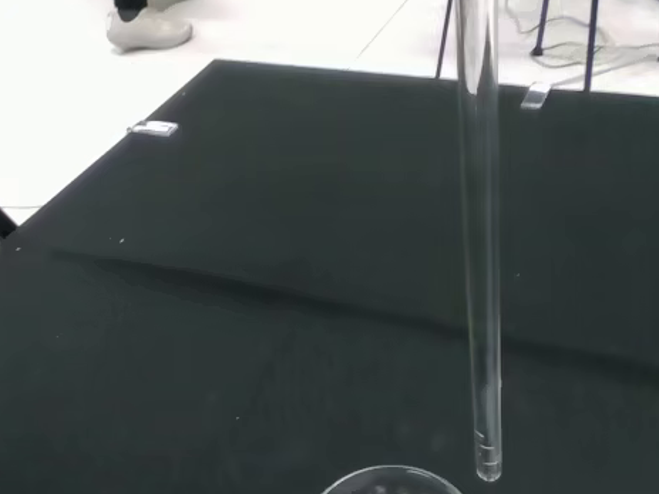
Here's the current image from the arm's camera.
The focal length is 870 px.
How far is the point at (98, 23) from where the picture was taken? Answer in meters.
2.936 m or so.

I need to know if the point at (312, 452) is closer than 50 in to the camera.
Yes

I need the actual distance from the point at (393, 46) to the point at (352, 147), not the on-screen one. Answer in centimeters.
That's roughly 192.6 cm.

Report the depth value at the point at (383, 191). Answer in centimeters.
Estimated at 69.0 cm.

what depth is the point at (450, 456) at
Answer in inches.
Somewhere near 18.9 in.

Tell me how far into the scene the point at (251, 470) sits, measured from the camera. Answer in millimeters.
The point at (251, 470) sits about 485 mm away.

